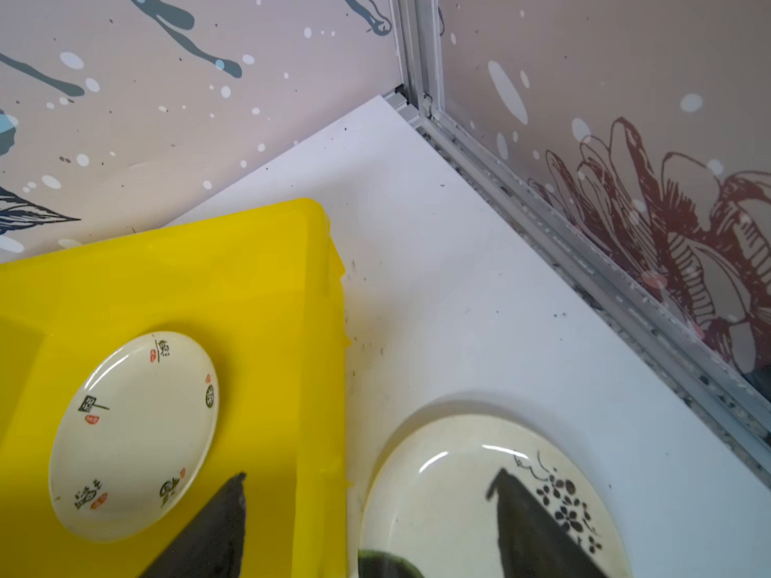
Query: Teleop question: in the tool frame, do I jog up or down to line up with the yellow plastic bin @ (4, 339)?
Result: down
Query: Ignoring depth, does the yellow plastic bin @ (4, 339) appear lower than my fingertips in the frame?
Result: nope
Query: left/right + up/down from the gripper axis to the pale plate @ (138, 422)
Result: left 20.0 centimeters, then down 14.2 centimeters
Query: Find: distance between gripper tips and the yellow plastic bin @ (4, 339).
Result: approx. 43.4 centimeters
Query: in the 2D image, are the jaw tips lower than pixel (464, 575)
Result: nope
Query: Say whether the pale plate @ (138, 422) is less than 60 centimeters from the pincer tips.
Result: yep
